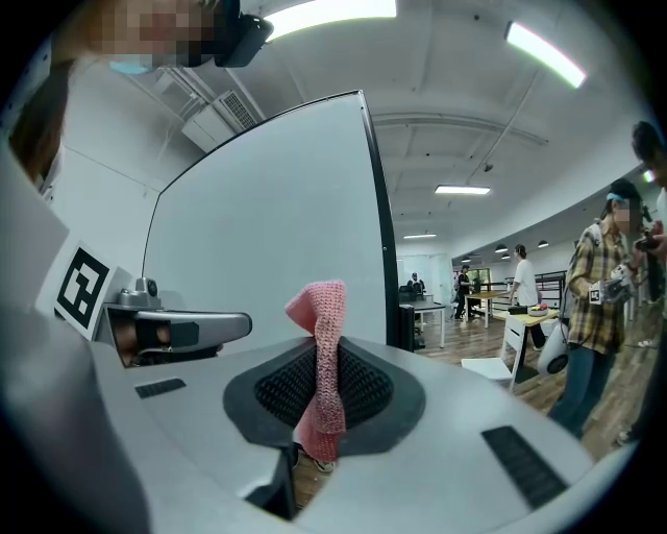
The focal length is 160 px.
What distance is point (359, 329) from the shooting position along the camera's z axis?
0.235m

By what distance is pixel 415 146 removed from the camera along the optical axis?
2.307m

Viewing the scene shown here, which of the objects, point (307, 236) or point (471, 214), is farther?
point (471, 214)

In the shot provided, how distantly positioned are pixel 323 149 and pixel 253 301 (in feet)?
1.187

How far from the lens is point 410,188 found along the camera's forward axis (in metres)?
3.611

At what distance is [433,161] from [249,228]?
3829mm

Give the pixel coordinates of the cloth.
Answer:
(325, 312)

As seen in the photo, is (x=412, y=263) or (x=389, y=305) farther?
(x=412, y=263)

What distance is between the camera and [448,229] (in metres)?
4.244

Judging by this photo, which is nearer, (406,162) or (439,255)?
(406,162)

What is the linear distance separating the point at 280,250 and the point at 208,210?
313mm

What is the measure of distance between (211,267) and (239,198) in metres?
0.192

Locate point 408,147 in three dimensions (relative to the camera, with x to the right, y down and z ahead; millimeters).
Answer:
(1414, -2114, 2356)

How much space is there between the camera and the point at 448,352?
205.4cm

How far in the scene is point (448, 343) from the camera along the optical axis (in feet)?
7.786

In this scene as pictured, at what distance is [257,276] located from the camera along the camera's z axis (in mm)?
304

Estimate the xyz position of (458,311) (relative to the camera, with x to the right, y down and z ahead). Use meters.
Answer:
(3.777, 1.451, 3.847)

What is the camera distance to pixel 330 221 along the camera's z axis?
10.93 inches
